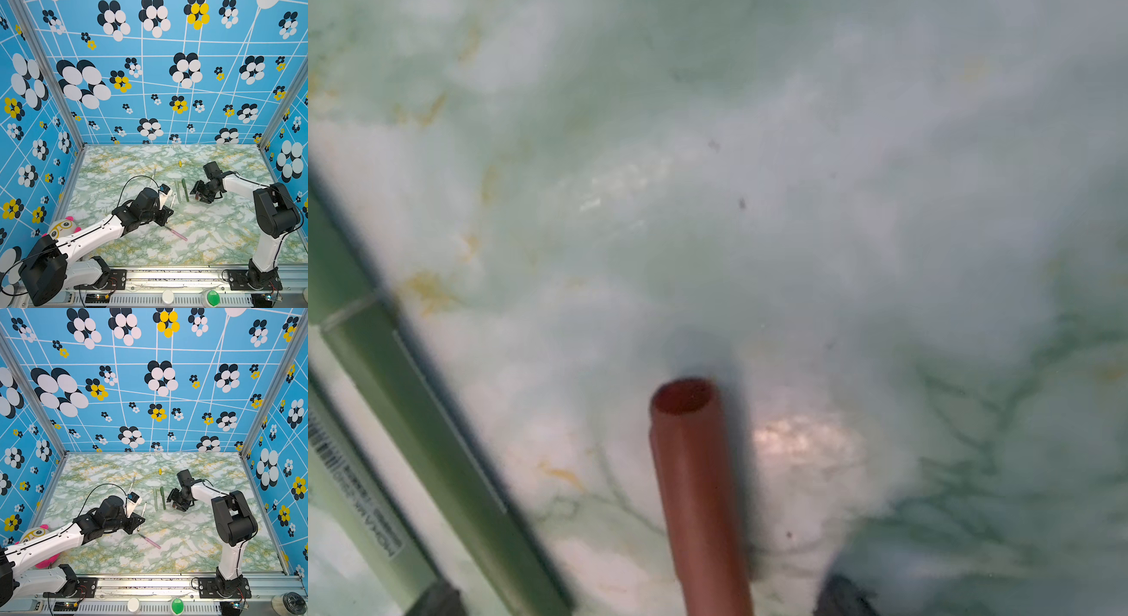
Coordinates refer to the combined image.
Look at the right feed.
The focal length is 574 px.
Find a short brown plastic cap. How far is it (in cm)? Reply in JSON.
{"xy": [700, 512], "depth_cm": 8.9}
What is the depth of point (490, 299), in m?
0.103
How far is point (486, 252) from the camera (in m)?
0.099
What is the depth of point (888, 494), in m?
0.083
